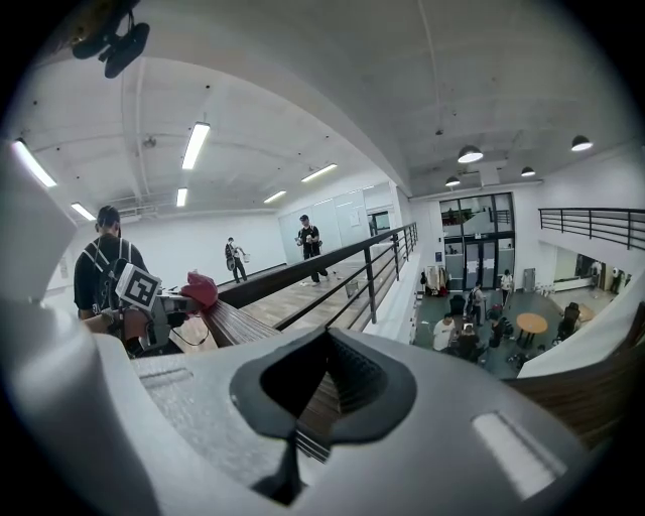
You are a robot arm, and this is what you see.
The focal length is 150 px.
Could you work out the distance between the surface at (247, 222) and the surface at (442, 147)?

25.2 ft

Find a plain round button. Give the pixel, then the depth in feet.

No plain round button visible

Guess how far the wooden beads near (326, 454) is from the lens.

Not in the image

how about the surface at (413, 146), is it farther than 30 ft from the camera
(Y/N)

N

Where in the image can you see any cloth?

(200, 289)

